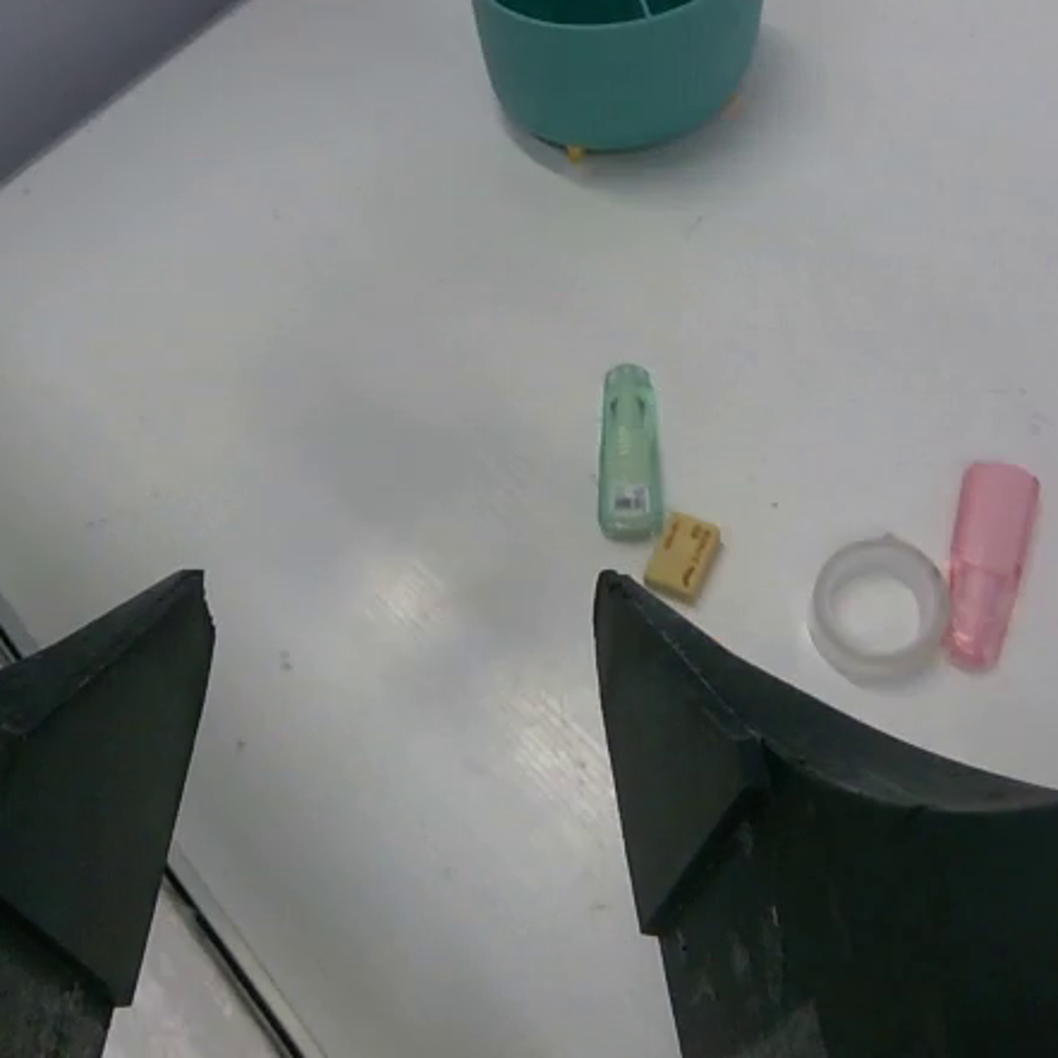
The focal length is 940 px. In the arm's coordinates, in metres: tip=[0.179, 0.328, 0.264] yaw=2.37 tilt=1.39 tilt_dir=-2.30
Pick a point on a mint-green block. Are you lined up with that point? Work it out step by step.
Mint-green block: at (630, 451)
Where the gripper would land if lowered vertically: (572, 838)
Error right in the image ~ 0.038 m
Error up in the image ~ 0.157 m
Image right, in the arm's axes = (cos(yaw), sin(yaw)) = (cos(2.37), sin(2.37)) = (-0.717, 0.697)
Image up, in the arm's axes = (-sin(yaw), cos(yaw)) = (-0.697, -0.717)
Move = error right * image right + error up * image up = 0.038 * (-0.717, 0.697) + 0.157 * (-0.697, -0.717) = (-0.137, -0.086) m
New position = tip + move = (0.179, 0.328) + (-0.137, -0.086) = (0.042, 0.242) m
Length of the move = sqrt((-0.137)**2 + (-0.086)**2) = 0.162 m
Lined up (within 0.02 m)? 0.162 >= 0.02, so no
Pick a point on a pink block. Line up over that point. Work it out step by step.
Pink block: at (992, 561)
Where the gripper would land if lowered vertically: (572, 838)
Error right in the image ~ 0.170 m
Error up in the image ~ 0.093 m
Image right, in the arm's axes = (cos(yaw), sin(yaw)) = (cos(2.37), sin(2.37)) = (-0.717, 0.697)
Image up, in the arm's axes = (-sin(yaw), cos(yaw)) = (-0.697, -0.717)
Move = error right * image right + error up * image up = 0.170 * (-0.717, 0.697) + 0.093 * (-0.697, -0.717) = (-0.187, 0.052) m
New position = tip + move = (0.179, 0.328) + (-0.187, 0.052) = (-0.008, 0.380) m
Length of the move = sqrt((-0.187)**2 + 0.052**2) = 0.194 m
Lined up to begin with (within 0.02 m)? 0.194 >= 0.02, so no
